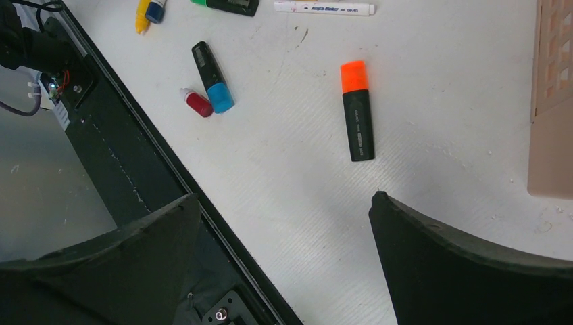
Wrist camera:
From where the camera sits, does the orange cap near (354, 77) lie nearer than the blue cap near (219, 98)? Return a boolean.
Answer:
true
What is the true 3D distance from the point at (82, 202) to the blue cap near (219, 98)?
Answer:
approximately 321 mm
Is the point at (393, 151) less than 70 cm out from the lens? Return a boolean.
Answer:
true
